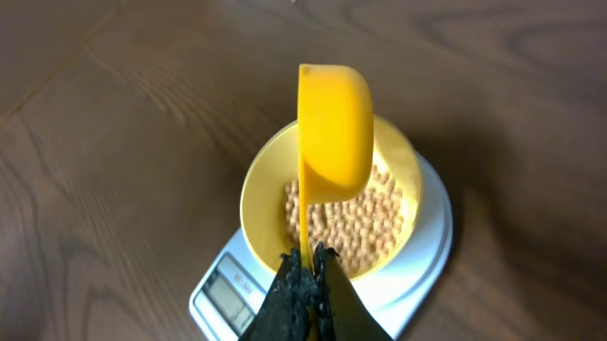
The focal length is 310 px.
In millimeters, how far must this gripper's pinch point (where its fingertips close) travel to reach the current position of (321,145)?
53

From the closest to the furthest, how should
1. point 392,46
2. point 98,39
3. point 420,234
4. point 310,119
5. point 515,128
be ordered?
1. point 310,119
2. point 420,234
3. point 515,128
4. point 392,46
5. point 98,39

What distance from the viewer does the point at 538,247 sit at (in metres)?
0.21

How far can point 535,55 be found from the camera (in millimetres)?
272

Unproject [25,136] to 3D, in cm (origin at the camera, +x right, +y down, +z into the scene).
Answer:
(-54.0, -6.3, 59.8)

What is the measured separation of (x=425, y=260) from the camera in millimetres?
196

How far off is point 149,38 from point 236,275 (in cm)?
53.3

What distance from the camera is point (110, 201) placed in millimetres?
404

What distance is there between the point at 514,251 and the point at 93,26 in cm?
89.3

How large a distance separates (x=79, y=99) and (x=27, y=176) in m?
0.16

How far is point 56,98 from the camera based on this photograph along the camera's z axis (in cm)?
62.6

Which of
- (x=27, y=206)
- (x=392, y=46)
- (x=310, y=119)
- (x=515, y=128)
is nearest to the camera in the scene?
(x=310, y=119)

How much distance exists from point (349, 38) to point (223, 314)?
0.33 meters

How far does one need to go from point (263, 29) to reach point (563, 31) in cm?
35.3

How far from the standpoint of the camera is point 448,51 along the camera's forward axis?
0.31 meters

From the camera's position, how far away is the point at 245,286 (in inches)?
9.88

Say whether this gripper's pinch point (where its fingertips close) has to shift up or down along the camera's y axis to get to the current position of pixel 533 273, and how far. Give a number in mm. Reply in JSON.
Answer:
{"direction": "down", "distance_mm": 34}

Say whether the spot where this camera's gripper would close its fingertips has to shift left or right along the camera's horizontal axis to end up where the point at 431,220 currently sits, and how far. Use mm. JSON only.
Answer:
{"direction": "right", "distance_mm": 87}

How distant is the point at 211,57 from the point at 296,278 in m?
0.46

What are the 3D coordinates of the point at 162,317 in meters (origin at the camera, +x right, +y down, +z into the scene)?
(-0.132, 0.143, 0.292)

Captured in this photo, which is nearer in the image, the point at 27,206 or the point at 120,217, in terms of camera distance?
the point at 120,217

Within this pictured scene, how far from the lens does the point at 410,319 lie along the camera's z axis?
214 mm

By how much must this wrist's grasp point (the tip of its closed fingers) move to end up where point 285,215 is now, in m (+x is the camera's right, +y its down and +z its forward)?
(-0.012, 0.001, 0.141)

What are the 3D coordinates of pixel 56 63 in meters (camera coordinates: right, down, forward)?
(-0.554, -0.238, 0.691)

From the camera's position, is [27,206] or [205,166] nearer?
[205,166]

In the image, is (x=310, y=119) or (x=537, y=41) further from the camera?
(x=537, y=41)

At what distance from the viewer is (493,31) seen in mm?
300
